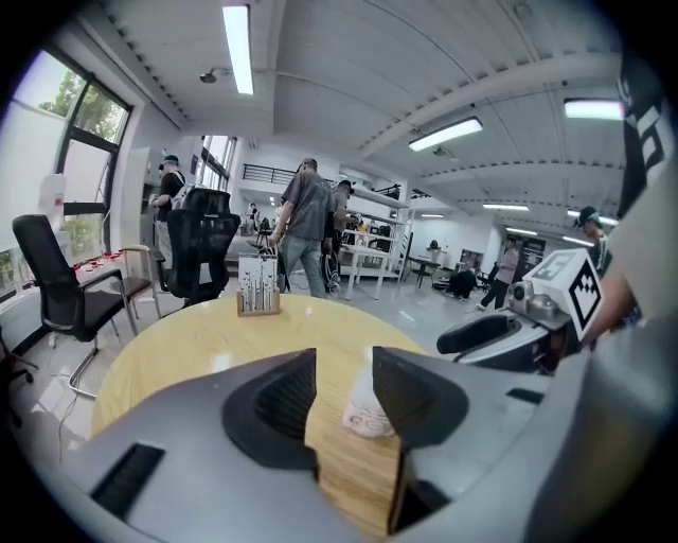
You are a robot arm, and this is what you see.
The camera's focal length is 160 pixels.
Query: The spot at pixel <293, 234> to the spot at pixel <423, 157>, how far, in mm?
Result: 3382 millimeters.
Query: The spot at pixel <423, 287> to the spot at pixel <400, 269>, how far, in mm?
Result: 738 millimeters.
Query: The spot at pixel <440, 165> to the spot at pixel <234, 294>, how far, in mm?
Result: 4687 millimeters.
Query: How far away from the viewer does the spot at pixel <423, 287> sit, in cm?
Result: 380.5 centimeters.
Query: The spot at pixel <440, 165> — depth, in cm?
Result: 293.4 centimeters.
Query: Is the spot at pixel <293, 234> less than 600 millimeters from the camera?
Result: No.
